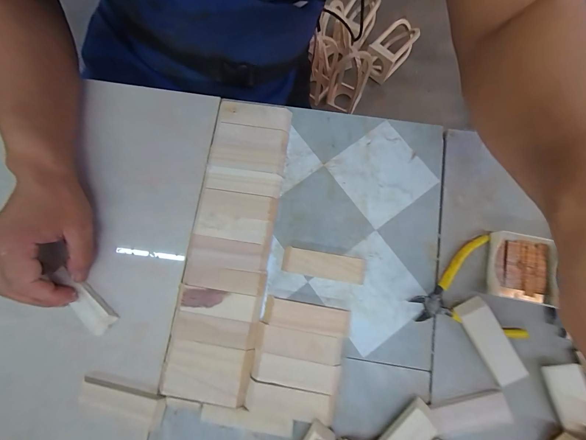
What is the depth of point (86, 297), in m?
0.280
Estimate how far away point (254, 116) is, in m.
0.320
